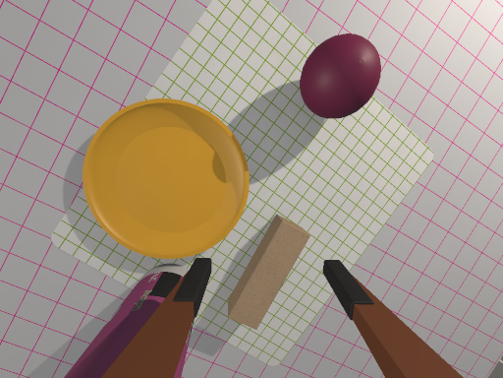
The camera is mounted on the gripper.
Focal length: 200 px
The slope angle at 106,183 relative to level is 22°.
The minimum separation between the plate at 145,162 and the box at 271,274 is 3.1 cm.
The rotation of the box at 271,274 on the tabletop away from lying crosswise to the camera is 61°.
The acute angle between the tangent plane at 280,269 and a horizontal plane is 0°.
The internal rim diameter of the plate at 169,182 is 12.6 cm.
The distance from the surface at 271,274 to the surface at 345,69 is 16.1 cm.
